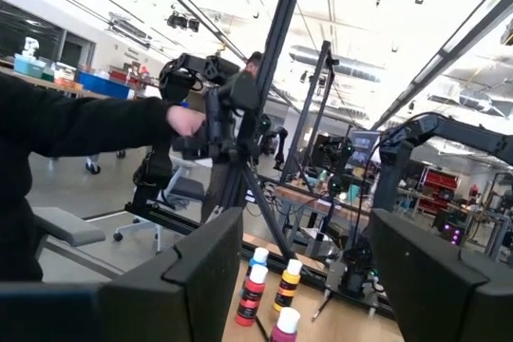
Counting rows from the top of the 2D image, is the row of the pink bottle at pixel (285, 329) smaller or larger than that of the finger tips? Larger.
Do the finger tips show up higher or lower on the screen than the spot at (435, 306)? Higher.
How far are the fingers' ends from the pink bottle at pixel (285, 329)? 35.0 centimetres.
